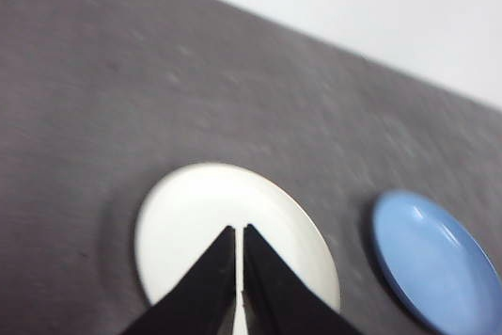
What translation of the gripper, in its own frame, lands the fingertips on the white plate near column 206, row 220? left 3.4 cm, down 15.5 cm and forward 25.9 cm
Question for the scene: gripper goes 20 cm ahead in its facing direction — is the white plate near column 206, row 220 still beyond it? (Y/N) Y
